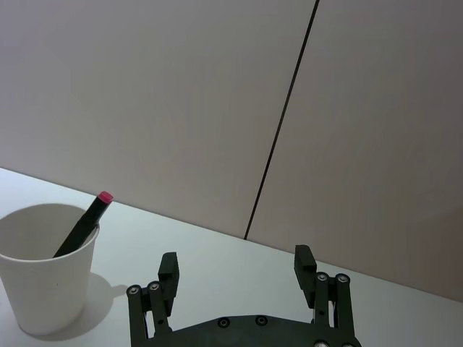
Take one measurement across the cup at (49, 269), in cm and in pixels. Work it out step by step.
Physical size ≈ 12.8 cm
Edges: (49, 204), (49, 333)
Size in the image = 333 − 204 = 129 px
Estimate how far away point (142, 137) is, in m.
0.448
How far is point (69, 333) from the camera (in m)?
0.294
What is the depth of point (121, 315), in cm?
32.2
